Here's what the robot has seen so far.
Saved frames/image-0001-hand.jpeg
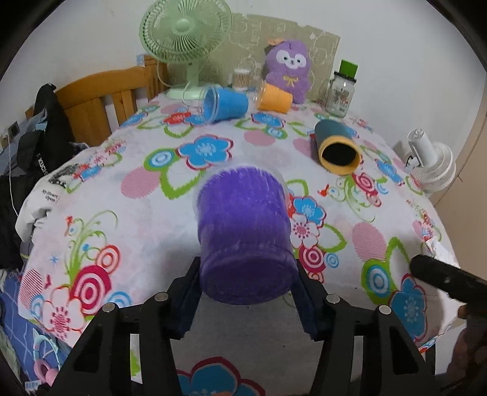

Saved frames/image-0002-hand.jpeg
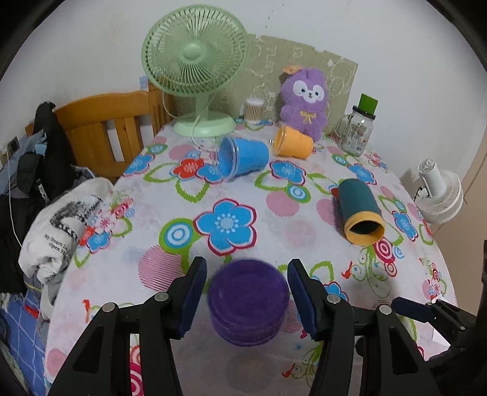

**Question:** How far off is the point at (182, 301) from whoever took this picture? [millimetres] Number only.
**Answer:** 78

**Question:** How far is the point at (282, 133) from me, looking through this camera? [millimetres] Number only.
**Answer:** 348

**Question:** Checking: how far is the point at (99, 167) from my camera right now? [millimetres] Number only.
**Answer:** 631

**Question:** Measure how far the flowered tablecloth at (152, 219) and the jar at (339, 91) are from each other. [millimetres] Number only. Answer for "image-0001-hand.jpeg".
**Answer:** 565

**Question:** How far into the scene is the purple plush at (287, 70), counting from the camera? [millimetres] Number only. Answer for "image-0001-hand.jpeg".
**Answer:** 413

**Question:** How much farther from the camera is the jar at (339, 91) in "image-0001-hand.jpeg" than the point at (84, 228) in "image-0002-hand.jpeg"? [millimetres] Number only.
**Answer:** 81

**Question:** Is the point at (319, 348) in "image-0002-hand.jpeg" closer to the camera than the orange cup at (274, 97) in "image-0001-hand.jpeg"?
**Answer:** yes

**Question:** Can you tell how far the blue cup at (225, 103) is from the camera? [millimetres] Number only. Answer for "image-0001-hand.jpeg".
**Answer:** 292

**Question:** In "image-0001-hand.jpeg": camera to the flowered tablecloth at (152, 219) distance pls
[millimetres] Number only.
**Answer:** 176

